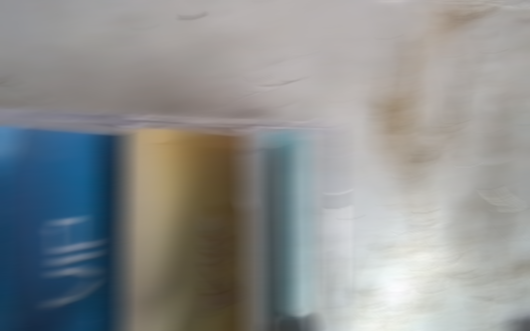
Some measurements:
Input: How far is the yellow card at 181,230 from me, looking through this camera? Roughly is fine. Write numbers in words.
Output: Eleven centimetres.
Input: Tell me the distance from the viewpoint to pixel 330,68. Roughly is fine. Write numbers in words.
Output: Seventeen centimetres.
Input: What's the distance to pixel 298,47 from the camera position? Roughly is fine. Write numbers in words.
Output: Seventeen centimetres.
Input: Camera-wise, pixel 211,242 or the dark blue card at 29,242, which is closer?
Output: The dark blue card at 29,242.
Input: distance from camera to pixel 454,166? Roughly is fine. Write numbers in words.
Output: Eighteen centimetres.
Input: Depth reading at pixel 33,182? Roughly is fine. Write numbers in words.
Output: Nine centimetres.
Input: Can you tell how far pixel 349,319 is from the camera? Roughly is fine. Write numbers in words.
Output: Seventeen centimetres.
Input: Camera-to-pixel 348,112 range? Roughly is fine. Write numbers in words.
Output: Seventeen centimetres.
